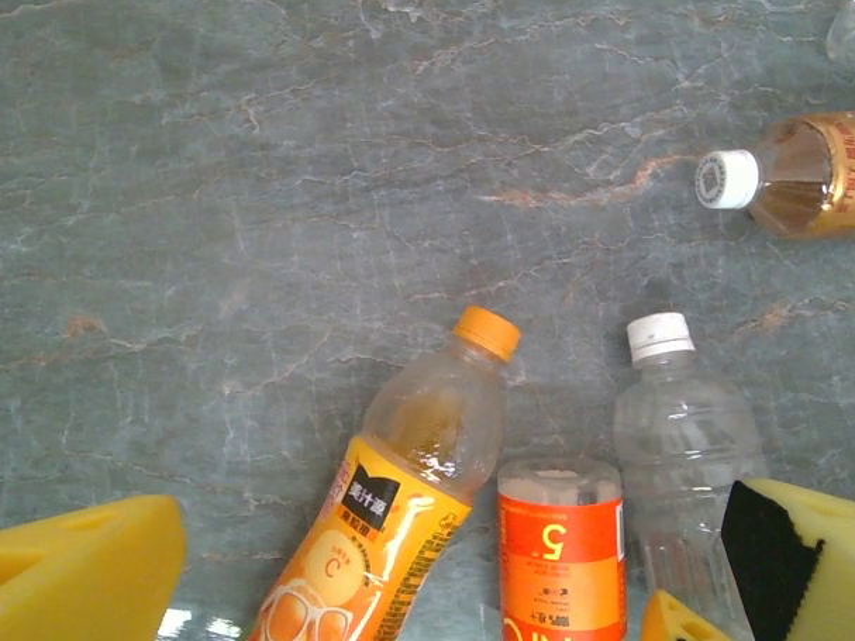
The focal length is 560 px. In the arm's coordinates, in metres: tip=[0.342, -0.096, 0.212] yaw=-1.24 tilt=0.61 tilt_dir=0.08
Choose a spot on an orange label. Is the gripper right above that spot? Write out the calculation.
Orange label: pixel (348, 585)
Spot straight below the gripper: (397, 430)
Gap right in the image ~ -0.020 m
Gap up in the image ~ -0.060 m
Image right, in the arm's axes = (cos(yaw), sin(yaw)) = (cos(-1.24), sin(-1.24)) = (0.325, -0.946)
Image up, in the arm's axes = (-sin(yaw), cos(yaw)) = (0.946, 0.325)
Move = gap right * image right + gap up * image up = -0.020 * (0.325, -0.946) + (-0.060) * (0.946, 0.325) = (-0.063, -0.001) m
Target = tip + move = (0.342, -0.096) + (-0.063, -0.001) = (0.279, -0.097) m
Length of the move = sqrt((-0.063)**2 + (-0.001)**2) = 0.063 m
Lined up (within 0.02 m)? 0.063 >= 0.02, so no
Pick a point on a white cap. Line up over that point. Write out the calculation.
White cap: pixel (727, 175)
Spot straight below the gripper: (397, 430)
Gap right in the image ~ 0.166 m
Gap up in the image ~ 0.122 m
Image right, in the arm's axes = (cos(yaw), sin(yaw)) = (cos(-1.24), sin(-1.24)) = (0.325, -0.946)
Image up, in the arm's axes = (-sin(yaw), cos(yaw)) = (0.946, 0.325)
Move = gap right * image right + gap up * image up = 0.166 * (0.325, -0.946) + 0.122 * (0.946, 0.325) = (0.169, -0.117) m
Target = tip + move = (0.342, -0.096) + (0.169, -0.117) = (0.511, -0.213) m
Length of the move = sqrt(0.169**2 + (-0.117)**2) = 0.206 m
Lined up before the move (within 0.02 m)? 0.206 >= 0.02, so no
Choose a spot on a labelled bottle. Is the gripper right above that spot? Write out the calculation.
Labelled bottle: pixel (821, 176)
Spot straight below the gripper: (397, 430)
Gap right in the image ~ 0.208 m
Gap up in the image ~ 0.118 m
Image right, in the arm's axes = (cos(yaw), sin(yaw)) = (cos(-1.24), sin(-1.24)) = (0.325, -0.946)
Image up, in the arm's axes = (-sin(yaw), cos(yaw)) = (0.946, 0.325)
Move = gap right * image right + gap up * image up = 0.208 * (0.325, -0.946) + 0.118 * (0.946, 0.325) = (0.179, -0.158) m
Target = tip + move = (0.342, -0.096) + (0.179, -0.158) = (0.521, -0.254) m
Length of the move = sqrt(0.179**2 + (-0.158)**2) = 0.239 m
Lined up (within 0.02 m)? 0.239 >= 0.02, so no
